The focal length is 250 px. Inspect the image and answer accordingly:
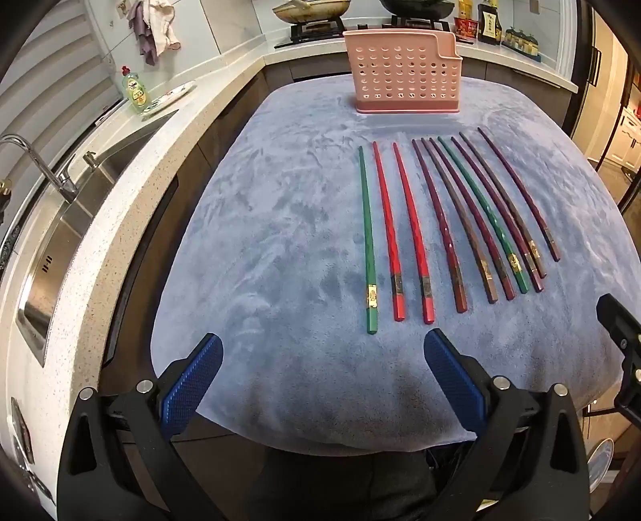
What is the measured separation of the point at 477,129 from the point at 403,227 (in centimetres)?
24.6

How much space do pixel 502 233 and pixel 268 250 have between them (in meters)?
0.236

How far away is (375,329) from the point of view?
0.179 meters

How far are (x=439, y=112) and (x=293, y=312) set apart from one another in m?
0.386

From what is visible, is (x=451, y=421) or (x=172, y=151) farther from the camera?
(x=172, y=151)

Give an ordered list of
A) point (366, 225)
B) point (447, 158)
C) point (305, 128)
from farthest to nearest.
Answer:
point (305, 128) → point (447, 158) → point (366, 225)

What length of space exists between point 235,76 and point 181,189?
0.370 meters

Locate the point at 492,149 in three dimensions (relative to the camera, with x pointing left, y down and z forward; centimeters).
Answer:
(-24.1, -15.5, 25.9)

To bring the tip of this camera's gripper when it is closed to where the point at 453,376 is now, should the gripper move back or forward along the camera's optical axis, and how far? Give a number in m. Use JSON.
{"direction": "back", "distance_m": 0.052}

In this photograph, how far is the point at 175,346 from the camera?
20.7 cm

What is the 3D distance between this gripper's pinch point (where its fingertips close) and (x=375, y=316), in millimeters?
70

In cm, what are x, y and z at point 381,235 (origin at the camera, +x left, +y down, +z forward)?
(-5.7, -2.3, 22.6)

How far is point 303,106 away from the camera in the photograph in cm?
41.1

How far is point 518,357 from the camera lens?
13.9cm

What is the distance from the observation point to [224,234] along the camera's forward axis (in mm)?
267

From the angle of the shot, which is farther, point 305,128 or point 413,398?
point 305,128

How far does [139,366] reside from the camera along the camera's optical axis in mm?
241

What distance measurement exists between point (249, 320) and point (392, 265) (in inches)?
5.25

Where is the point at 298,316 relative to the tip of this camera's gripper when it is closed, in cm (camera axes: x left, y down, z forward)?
(1.9, 1.2, 7.1)

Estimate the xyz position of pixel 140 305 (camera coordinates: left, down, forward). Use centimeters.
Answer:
(24.4, 6.2, 26.3)

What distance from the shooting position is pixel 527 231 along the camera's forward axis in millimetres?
188

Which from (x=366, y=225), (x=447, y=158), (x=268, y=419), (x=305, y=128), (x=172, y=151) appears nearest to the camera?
(x=268, y=419)

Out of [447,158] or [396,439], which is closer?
[396,439]

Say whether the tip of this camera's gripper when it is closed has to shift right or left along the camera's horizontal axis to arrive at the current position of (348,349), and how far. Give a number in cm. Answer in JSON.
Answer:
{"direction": "right", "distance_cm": 2.1}

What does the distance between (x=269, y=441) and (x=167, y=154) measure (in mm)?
385

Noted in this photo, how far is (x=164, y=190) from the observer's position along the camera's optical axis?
0.297m

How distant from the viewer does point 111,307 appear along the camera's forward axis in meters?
0.202
